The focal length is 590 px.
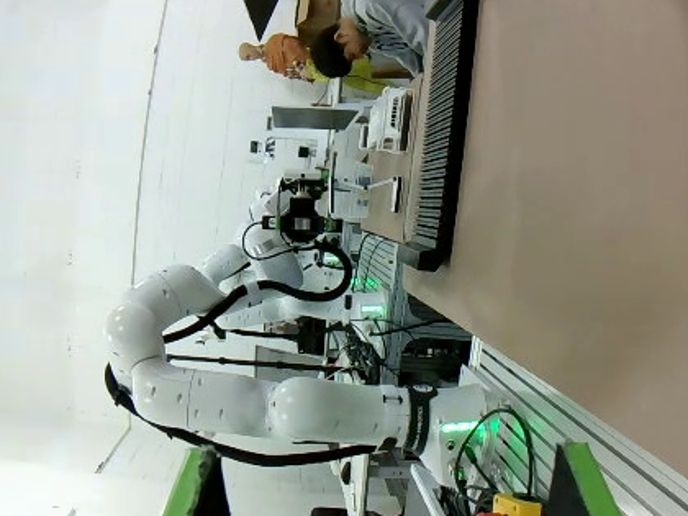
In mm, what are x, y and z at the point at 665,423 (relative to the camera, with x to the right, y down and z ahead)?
(210, 106, 335)

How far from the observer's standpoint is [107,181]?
204.57 inches

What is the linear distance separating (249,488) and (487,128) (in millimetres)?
4693

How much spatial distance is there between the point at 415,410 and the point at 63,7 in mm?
5430

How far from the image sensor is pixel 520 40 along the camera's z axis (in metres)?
0.671

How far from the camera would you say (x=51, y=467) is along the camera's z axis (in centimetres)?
447.7

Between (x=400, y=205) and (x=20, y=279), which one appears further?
(x=20, y=279)

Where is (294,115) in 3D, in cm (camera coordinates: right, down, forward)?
(-22.0, -62.2, 251.5)

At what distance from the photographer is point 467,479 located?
3.220 feet

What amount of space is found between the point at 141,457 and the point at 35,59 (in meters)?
3.876

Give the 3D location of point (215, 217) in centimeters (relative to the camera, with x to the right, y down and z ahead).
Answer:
(-121.0, -39.1, 545.4)

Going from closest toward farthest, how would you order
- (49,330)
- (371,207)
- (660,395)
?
(660,395), (371,207), (49,330)

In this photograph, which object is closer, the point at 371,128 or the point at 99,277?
the point at 371,128

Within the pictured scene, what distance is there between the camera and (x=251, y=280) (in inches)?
50.55

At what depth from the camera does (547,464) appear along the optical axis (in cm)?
77.4

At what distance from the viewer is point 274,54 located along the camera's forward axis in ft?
17.223

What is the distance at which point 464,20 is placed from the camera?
0.856 m

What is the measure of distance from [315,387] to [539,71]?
0.636 meters

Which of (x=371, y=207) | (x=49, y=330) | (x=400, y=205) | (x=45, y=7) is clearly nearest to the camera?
(x=400, y=205)

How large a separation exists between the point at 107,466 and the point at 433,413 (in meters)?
4.625

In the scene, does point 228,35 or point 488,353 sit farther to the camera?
point 228,35

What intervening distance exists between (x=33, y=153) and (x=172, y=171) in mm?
1397

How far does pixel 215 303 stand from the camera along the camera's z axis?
1205 mm
